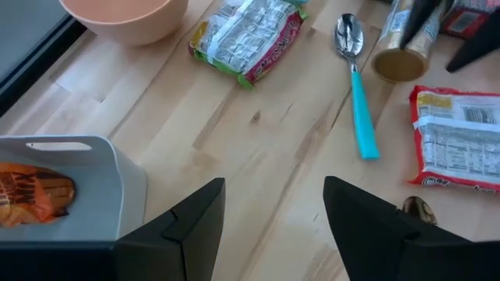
Looking at this photo, what's the depth of the white bin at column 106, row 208? Use a full sentence. -> In this image, the depth of the white bin is roughly 27.3 centimetres.
Camera frame question: should the TCP go up or down to point at the orange snack packet? Use a full sentence. -> In image space, the end effector points at the orange snack packet after moving down.
What 3D move, in the hand's own frame, puts the fingertips on the teal-handled metal spoon? Use a full sentence. -> The end effector reaches the teal-handled metal spoon with its fingertips after moving 11.1 centimetres to the right, 7.7 centimetres up and 25.3 centimetres forward.
Report the horizontal and vertical correction that brings the gripper in line with the white bin. Use a full sentence. -> Along its own axes, the gripper should go toward the white bin by 16.9 centimetres to the left and 10.5 centimetres down.
What is the distance between the camera and the orange snack packet? Use a full sentence. -> The orange snack packet lies at roughly 24.3 centimetres from the camera.
How far do I need to slide sideways to line up with the orange snack packet? Use a full sentence. -> Lining my fingers up with the orange snack packet takes a sideways move of 21.9 centimetres to the left.
